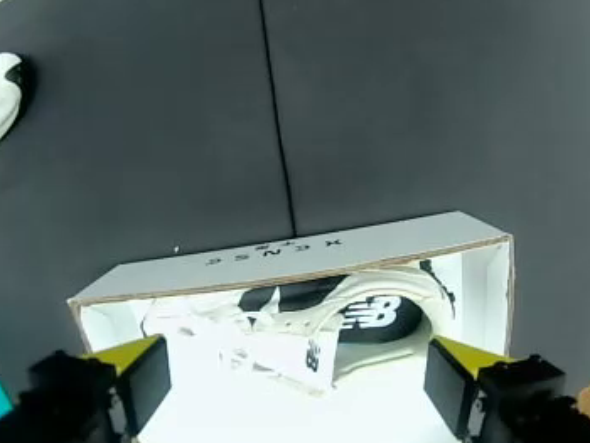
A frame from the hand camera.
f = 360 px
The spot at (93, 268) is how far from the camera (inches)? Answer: 14.4in
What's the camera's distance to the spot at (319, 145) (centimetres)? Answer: 33.1cm
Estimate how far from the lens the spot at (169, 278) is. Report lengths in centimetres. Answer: 28.8cm
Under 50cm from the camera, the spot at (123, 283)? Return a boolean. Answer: true
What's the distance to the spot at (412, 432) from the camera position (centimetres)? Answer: 36.9cm
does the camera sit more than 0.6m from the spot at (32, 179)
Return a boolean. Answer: false
